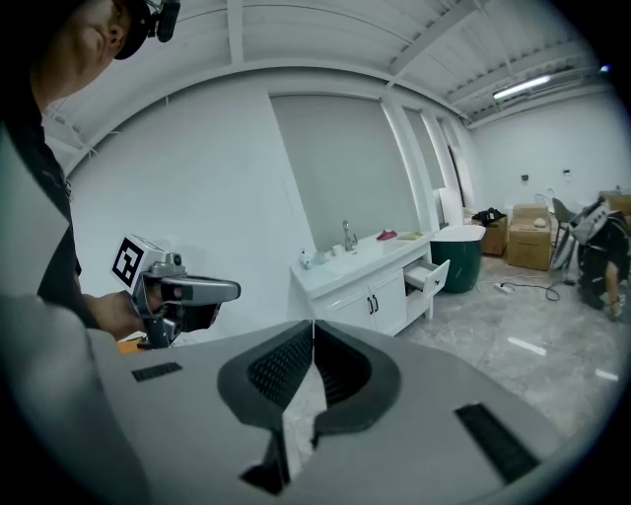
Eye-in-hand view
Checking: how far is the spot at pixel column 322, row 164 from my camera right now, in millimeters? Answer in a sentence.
The distance from the camera to the spot at pixel column 322, row 164 is 1342mm.
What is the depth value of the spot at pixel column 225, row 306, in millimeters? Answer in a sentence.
The camera sees the spot at pixel column 225, row 306 at a depth of 1004mm.
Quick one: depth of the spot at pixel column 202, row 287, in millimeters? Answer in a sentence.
Relative to the camera, the spot at pixel column 202, row 287 sits at a depth of 168mm.
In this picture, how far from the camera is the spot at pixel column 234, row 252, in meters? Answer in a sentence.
The spot at pixel column 234, row 252 has a depth from the camera of 1.012m.
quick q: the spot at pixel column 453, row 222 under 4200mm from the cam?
Yes
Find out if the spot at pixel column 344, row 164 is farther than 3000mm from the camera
No
